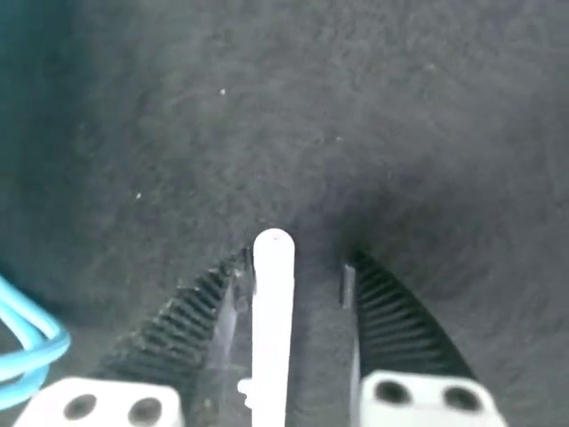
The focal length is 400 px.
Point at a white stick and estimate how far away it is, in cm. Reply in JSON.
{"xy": [271, 298], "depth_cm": 13.8}
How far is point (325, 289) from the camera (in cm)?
13.6
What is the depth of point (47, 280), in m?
0.144
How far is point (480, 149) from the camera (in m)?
0.108
